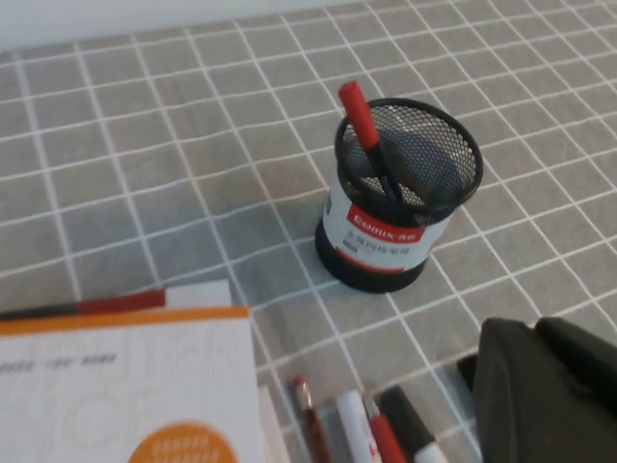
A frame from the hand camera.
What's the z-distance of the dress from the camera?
Dress not found

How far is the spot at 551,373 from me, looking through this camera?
9.1 cm

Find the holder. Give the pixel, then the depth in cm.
386,206, 33.5 cm

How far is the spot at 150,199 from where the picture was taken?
42.9 cm

